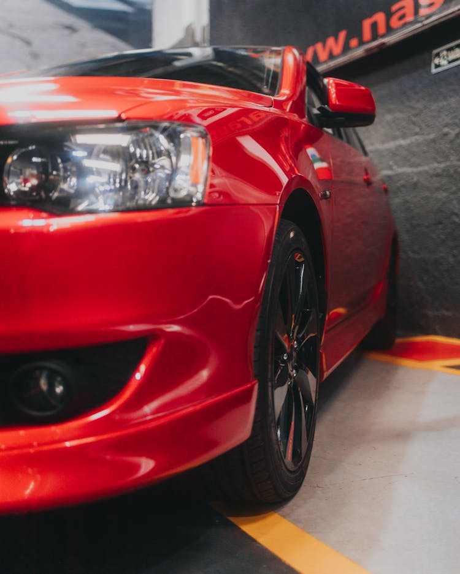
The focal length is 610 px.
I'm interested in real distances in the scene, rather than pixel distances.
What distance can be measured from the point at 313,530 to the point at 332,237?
37.0 inches

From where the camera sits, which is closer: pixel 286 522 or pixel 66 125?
pixel 66 125

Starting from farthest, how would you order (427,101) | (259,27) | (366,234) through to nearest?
(259,27), (427,101), (366,234)

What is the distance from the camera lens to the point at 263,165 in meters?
1.40

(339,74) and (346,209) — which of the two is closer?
(346,209)

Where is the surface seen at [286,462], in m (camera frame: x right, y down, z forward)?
(0.14, 0.45, 1.56)

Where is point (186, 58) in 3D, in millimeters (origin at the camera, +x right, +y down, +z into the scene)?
(-166, -863, 2311)

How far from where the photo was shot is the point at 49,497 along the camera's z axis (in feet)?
3.42

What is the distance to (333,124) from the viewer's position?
2.25 m

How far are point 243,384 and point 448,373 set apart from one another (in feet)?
6.93

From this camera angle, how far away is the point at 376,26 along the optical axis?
14.1 feet

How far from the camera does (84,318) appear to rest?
104 cm

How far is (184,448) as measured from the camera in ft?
3.81

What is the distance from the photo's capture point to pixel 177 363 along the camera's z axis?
44.4 inches

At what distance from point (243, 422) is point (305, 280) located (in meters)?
0.55

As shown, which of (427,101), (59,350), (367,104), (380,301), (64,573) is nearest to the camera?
(59,350)

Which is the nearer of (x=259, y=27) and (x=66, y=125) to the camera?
(x=66, y=125)

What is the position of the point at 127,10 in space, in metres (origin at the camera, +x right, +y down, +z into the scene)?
(-1.49, -4.01, 8.88)

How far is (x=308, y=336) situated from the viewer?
1.80m

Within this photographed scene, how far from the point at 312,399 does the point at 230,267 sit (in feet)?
2.47

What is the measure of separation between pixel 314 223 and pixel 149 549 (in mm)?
1020

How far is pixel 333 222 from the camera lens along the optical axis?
6.75 feet

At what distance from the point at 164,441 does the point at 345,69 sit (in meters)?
4.12
